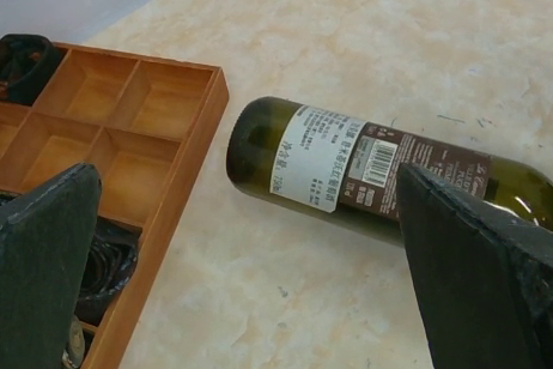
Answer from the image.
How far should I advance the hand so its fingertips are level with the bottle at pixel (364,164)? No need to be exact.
~0.10 m.

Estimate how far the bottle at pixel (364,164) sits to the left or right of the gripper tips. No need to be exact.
0.07 m right.

